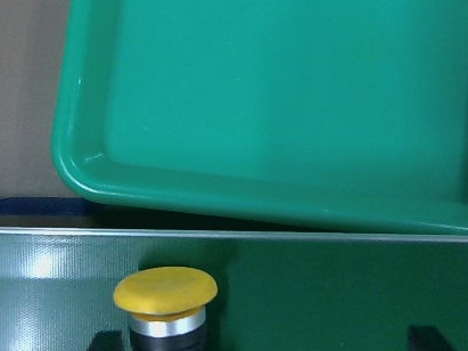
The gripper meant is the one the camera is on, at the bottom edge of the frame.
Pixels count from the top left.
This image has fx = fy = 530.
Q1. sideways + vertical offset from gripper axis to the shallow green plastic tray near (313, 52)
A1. Right: 3.8 cm, then up: 9.9 cm

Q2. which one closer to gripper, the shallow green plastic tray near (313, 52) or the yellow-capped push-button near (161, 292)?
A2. The yellow-capped push-button

